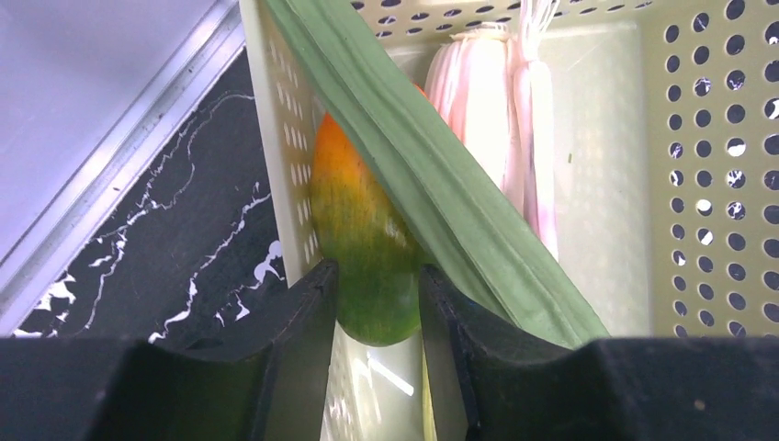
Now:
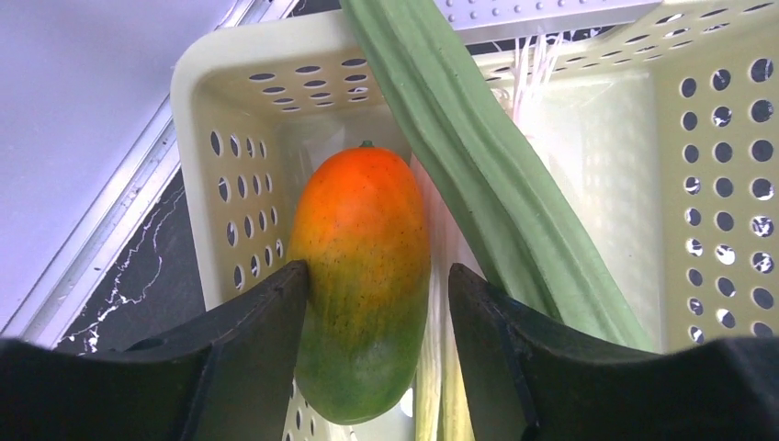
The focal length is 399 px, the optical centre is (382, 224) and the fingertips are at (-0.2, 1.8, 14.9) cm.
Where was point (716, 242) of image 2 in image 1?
[696, 196]
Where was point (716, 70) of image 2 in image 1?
[695, 15]
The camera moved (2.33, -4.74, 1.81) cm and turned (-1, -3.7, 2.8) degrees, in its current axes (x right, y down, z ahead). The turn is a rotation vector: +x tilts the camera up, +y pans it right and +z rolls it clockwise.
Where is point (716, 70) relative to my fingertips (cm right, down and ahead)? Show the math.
In image 1: (695, 15)
Lens distortion: small
Without the rotation = (695, 15) rotated by (1, 3.7, -2.8) degrees = (731, -23)
Shift in y = -23 - 70 = -93 px
Pixels from centre = -23 - 224 = -247 px
Depth = (focal length · move down - pixels from centre · move ahead) / shift = (399 · (-4.74) - (-247) · 1.81) / (-93) = (-1891.26 - (-447.07)) / (-93) = -1444.19 / (-93) = 15.5 cm
Right of the camera ≈ 13.2 cm
Down from the camera ≈ -6.1 cm
From the fingertips = (right, down, depth) - fingertips = (13.2, -6.1, 15.5) - (-0.2, 1.8, 14.9) = (13.4, -7.9, 0.6) cm
Between the fingers? no
